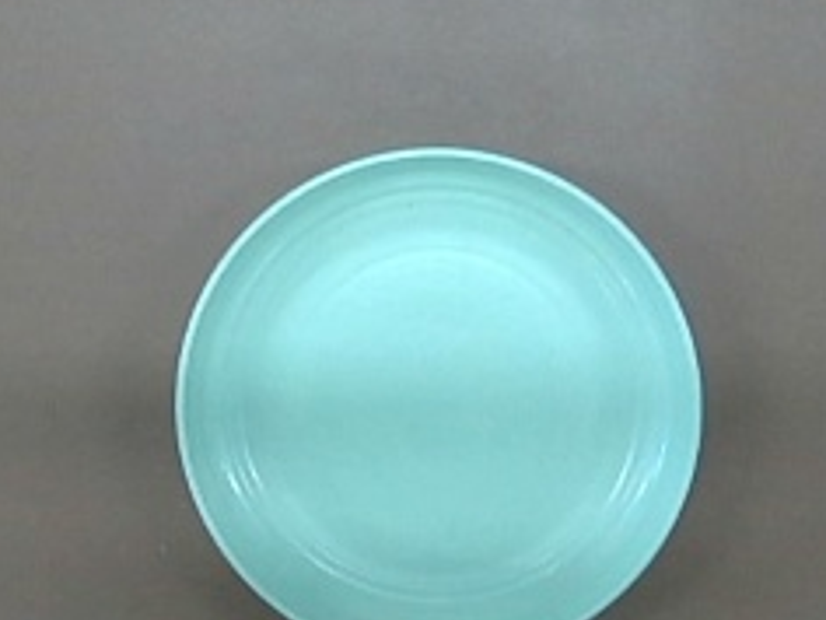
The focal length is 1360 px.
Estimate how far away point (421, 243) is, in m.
0.523
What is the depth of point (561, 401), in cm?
52.7
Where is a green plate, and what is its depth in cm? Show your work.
Position in the image: (435, 373)
Opposite edges: (176, 406), (698, 406)
Size in the image = 698 - 176 = 522 px
Real size ≈ 19.6 cm
Distance = focal length * real size / size in the image = 1360 * 19.6 / 522 = 51.1 cm
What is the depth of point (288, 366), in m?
0.530
